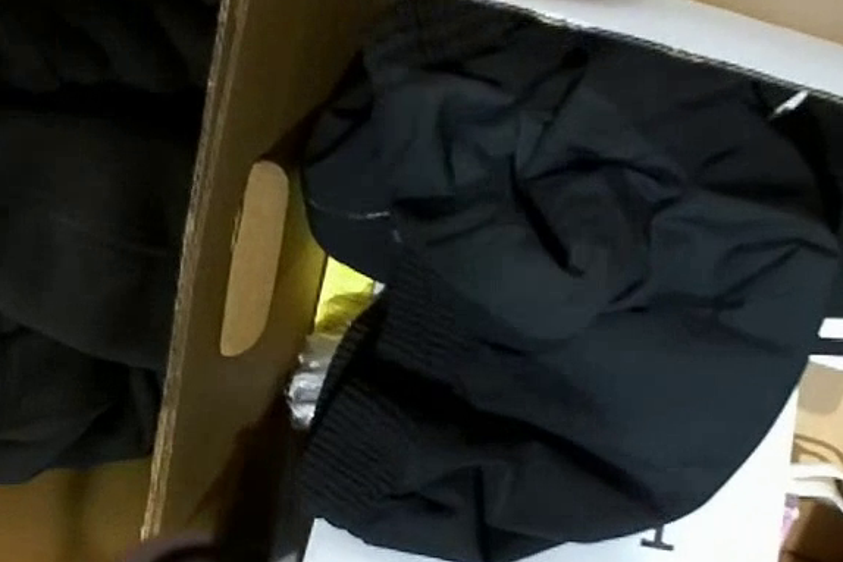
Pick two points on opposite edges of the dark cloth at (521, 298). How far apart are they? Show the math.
True size ≈ 24.1 cm
Edge pixels: (326, 247), (800, 371)
Size in the image = √((800 - 326)² + (371 - 247)²) = 490 px
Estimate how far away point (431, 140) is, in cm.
48.0
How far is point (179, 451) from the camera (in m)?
0.526
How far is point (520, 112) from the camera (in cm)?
46.9
